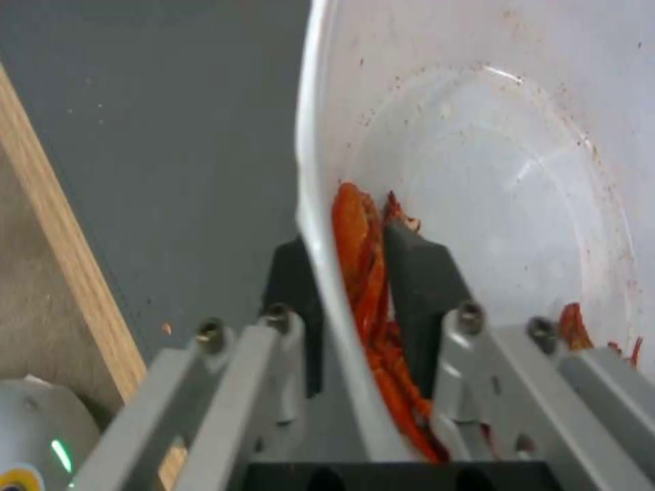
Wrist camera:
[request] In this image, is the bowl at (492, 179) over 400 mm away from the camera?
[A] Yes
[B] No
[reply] B
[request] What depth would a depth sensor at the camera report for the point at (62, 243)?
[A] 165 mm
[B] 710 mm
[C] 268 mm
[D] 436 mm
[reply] A
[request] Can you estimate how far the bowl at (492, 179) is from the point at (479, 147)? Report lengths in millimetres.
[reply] 14 mm
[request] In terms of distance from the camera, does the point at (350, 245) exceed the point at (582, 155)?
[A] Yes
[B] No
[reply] B
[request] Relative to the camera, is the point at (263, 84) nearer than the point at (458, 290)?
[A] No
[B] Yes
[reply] A
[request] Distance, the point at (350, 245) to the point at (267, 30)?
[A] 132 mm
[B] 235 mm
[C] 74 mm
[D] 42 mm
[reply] A
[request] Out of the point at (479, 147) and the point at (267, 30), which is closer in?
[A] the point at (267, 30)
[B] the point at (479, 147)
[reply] B
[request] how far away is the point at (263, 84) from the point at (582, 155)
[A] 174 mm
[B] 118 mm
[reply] A
